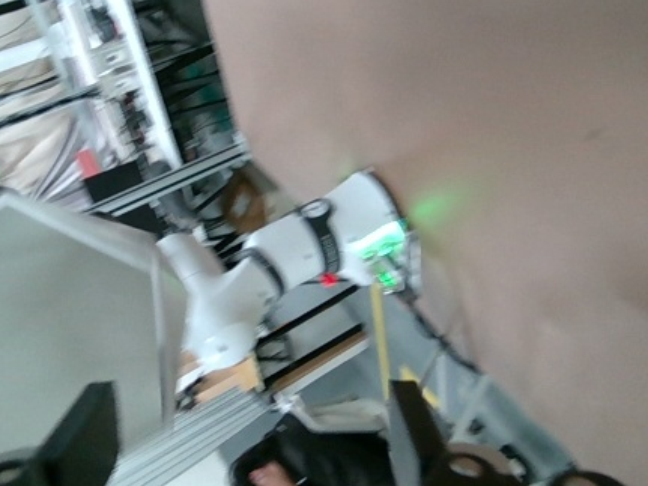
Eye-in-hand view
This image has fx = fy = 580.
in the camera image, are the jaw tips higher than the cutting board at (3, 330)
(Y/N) N.
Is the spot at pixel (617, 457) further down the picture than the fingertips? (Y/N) Y.
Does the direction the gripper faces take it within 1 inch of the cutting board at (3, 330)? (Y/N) N
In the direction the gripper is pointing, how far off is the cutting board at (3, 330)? Estimated 25 millimeters.
